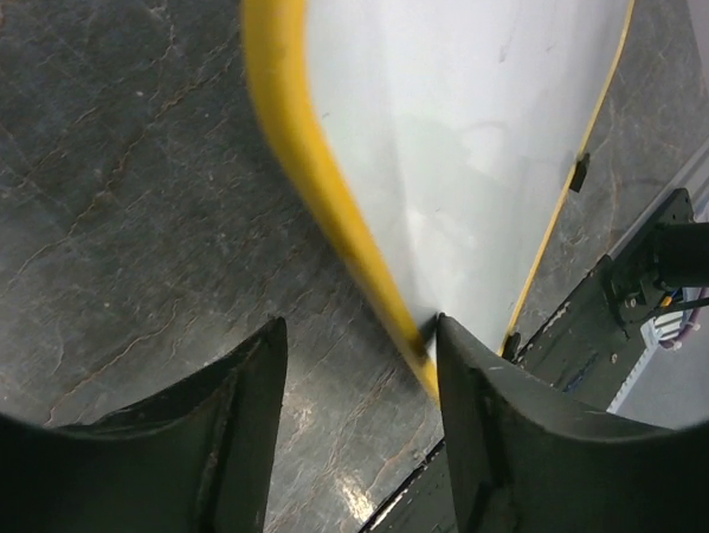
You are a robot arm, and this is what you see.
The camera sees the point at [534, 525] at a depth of 3 in.
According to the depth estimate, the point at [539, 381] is 4 in from the camera.
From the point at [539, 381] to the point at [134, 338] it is 7 in.
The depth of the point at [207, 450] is 3 in.
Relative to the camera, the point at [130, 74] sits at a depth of 8 in.
